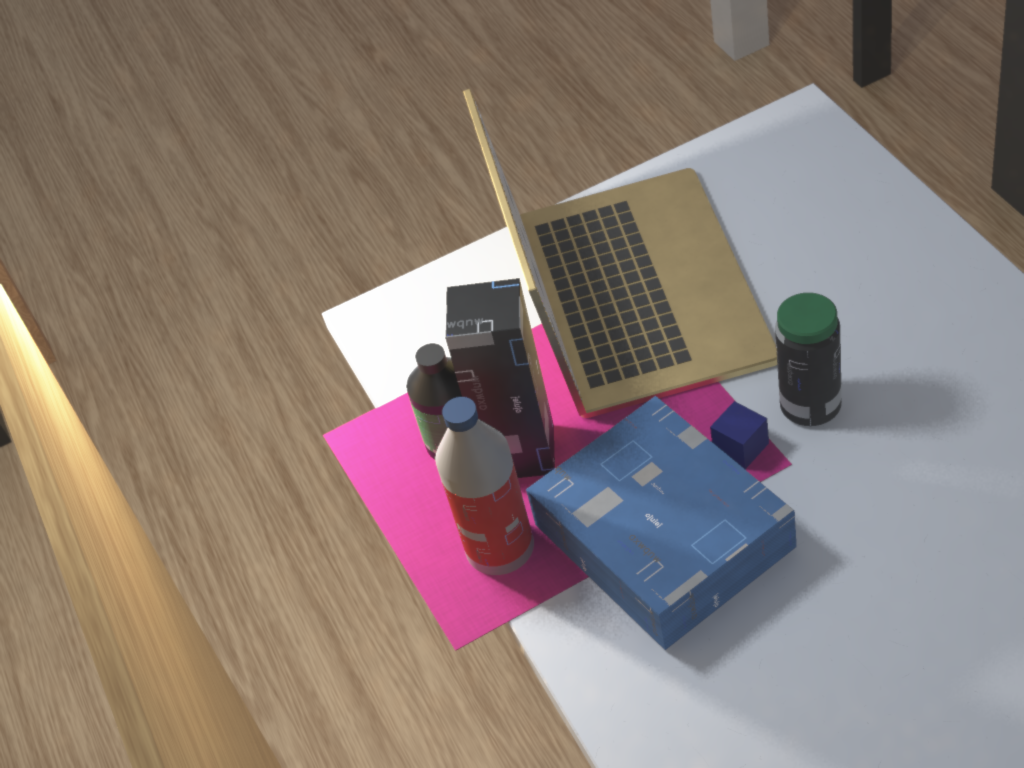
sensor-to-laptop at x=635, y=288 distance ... 1.75 m
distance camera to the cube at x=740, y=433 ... 1.56 m
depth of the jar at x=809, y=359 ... 1.52 m
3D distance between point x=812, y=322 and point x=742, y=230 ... 0.32 m
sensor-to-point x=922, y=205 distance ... 1.78 m
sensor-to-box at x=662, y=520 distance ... 1.49 m
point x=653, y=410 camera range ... 1.57 m
